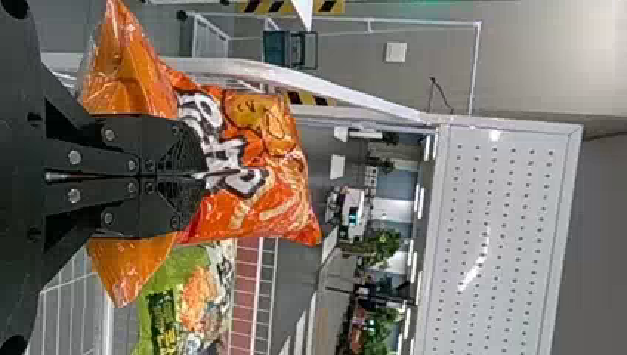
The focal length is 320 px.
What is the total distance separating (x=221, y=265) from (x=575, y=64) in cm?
227.0

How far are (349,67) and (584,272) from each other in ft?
7.43

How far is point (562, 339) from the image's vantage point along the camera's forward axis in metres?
2.50

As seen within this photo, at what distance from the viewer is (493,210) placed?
480 millimetres

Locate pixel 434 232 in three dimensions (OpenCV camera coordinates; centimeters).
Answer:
(18.7, 8.8, 49.7)

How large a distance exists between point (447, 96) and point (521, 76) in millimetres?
426

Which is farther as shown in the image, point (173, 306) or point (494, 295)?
point (494, 295)

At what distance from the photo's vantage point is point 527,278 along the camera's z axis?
484mm

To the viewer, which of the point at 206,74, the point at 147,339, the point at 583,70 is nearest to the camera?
the point at 206,74

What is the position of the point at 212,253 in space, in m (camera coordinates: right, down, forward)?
(-0.151, 0.116, 0.477)

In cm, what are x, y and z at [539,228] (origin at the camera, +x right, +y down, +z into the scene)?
(33.5, 7.8, 47.2)

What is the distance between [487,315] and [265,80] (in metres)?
0.49

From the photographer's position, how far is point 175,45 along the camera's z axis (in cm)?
175.5

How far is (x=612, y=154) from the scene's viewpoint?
2.17 metres

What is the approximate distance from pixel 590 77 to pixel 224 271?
228.5cm

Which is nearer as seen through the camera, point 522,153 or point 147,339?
point 147,339

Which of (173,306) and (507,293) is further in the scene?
(507,293)

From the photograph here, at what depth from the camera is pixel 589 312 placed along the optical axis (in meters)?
2.24

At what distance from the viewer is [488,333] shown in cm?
50.3

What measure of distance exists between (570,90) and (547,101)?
0.12 metres

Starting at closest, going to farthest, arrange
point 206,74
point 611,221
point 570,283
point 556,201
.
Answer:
point 206,74 → point 556,201 → point 611,221 → point 570,283

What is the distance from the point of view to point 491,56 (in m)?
1.94

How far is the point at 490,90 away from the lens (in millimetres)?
1950
